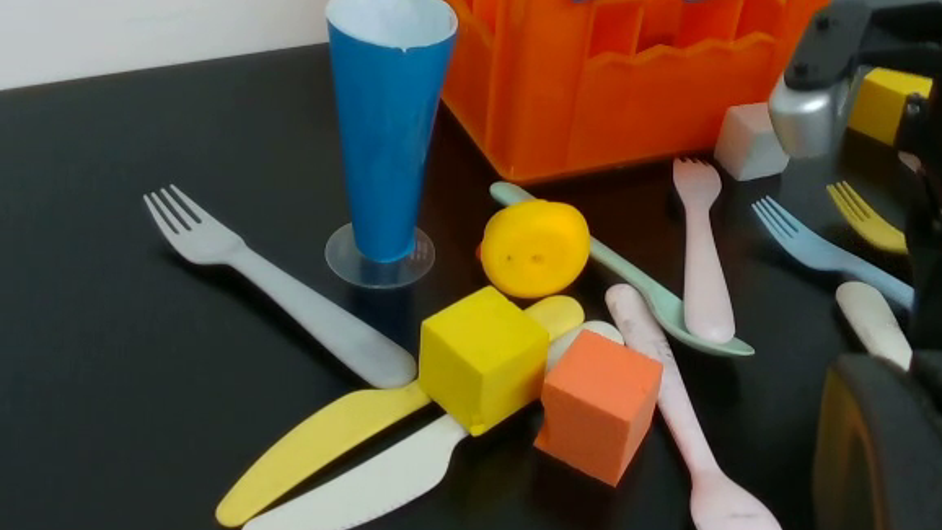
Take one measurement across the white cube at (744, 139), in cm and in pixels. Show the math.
Physical span ≈ 4.2 cm
Opposite edges: (731, 108), (760, 176)
Span in pixels = √((760 - 731)² + (176 - 108)²) = 74 px
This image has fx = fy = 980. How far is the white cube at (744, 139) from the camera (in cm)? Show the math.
Depth = focal length × physical span / span in pixels = 980 × 4.2 / 74 = 55.6 cm
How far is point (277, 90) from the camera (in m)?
0.587
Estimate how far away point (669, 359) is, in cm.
42.5
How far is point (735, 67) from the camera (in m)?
0.552
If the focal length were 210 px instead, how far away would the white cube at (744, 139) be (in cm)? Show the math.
Depth = focal length × physical span / span in pixels = 210 × 4.2 / 74 = 11.9 cm
